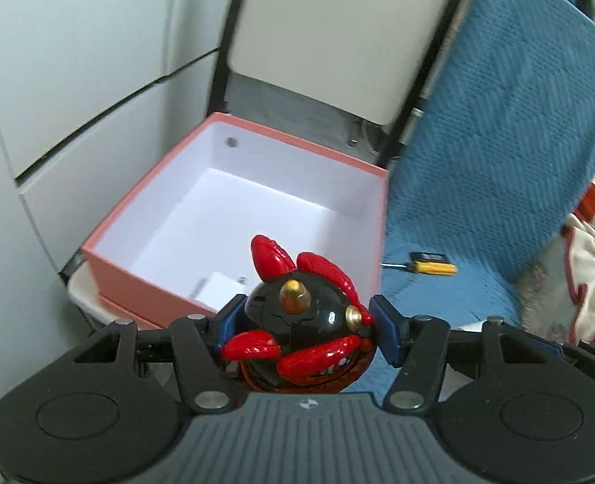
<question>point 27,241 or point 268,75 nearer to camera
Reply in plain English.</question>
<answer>Between point 27,241 and point 268,75, the one more in the foreground is point 27,241.</answer>
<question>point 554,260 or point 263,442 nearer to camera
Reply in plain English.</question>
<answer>Between point 554,260 and point 263,442, the one more in the foreground is point 263,442.</answer>
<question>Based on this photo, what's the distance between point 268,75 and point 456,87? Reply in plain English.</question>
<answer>Straight-line distance, point 268,75 to point 456,87: 297 millimetres.</answer>
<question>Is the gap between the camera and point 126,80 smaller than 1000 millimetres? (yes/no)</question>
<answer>Yes.</answer>
